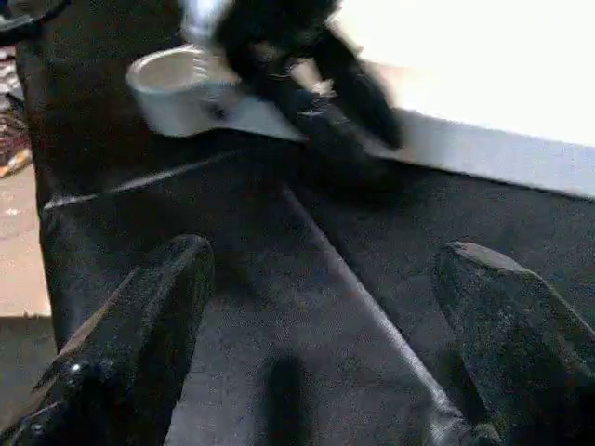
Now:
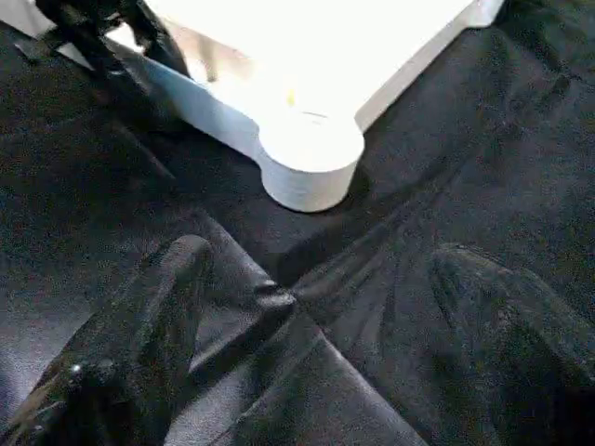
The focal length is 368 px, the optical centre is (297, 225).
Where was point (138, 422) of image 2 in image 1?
on the gripper
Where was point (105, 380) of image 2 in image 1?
on the gripper
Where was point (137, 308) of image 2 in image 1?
on the gripper
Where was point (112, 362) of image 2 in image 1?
on the gripper
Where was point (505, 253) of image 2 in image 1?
out of view
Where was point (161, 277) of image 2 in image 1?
on the gripper
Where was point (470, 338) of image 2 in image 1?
on the gripper
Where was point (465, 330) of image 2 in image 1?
on the gripper
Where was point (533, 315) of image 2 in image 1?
on the gripper
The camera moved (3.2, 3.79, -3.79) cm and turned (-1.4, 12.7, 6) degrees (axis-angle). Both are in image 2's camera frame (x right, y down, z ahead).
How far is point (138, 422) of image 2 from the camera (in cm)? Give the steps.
Same point in image 1: it moves with the camera, so can't triangulate
Depth ≈ 6.3 cm
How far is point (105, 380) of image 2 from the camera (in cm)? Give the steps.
Same point in image 1: it moves with the camera, so can't triangulate
Depth ≈ 5.6 cm
